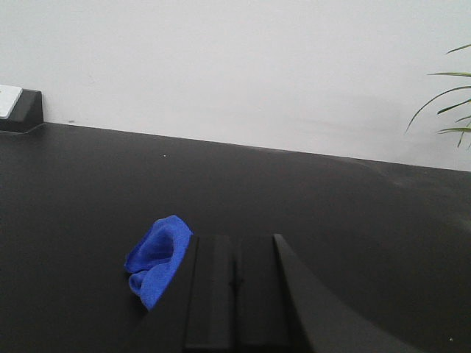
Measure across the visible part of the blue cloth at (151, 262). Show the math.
Real size ~ 8.2 cm
Edge pixels: (132, 291), (182, 220)
Size in the image = sqrt((182 - 132)**2 + (291 - 220)**2) = 87 px
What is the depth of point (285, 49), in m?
0.767
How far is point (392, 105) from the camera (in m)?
0.828
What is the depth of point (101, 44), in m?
0.753
